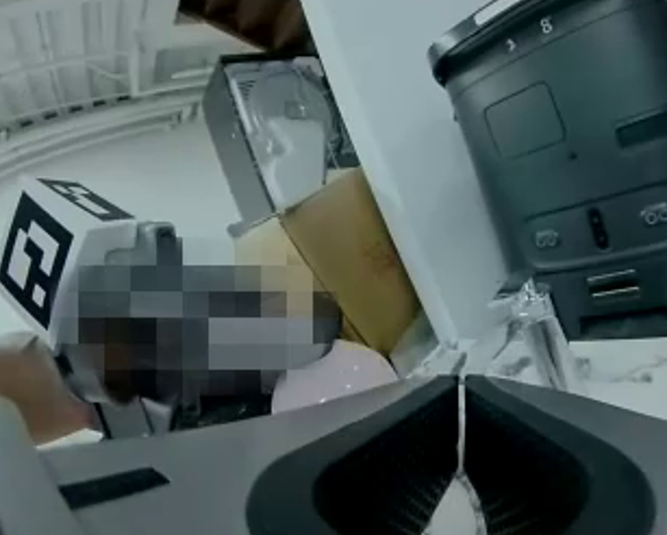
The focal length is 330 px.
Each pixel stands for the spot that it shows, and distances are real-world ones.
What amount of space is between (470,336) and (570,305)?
1.040ft

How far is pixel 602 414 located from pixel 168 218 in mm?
3548

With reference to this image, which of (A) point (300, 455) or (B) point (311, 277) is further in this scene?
(B) point (311, 277)

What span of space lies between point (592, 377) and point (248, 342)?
1.172ft

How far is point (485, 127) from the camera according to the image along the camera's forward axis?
607mm

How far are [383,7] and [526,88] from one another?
598mm

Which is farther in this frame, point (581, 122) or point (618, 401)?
point (581, 122)

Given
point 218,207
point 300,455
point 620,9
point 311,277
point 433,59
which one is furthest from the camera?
point 218,207

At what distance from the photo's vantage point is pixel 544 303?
0.273m

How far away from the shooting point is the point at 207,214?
10.919 ft

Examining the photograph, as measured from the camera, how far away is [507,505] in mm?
78

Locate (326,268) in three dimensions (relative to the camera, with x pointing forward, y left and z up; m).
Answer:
(0.865, 0.017, -0.003)

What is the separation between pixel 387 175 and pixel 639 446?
0.804 metres

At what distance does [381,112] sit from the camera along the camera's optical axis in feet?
2.599

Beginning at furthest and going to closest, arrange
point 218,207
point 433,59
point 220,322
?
point 218,207, point 433,59, point 220,322

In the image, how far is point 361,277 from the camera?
0.900 m

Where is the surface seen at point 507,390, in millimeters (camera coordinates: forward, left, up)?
(88, -49, -39)

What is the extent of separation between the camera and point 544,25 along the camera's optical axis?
0.407m

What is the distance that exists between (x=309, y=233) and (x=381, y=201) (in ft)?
0.661

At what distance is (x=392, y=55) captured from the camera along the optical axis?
2.695ft

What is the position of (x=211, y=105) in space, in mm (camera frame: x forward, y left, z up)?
(1774, 719, 843)

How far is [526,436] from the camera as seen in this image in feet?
0.217

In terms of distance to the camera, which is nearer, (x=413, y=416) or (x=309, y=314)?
(x=413, y=416)
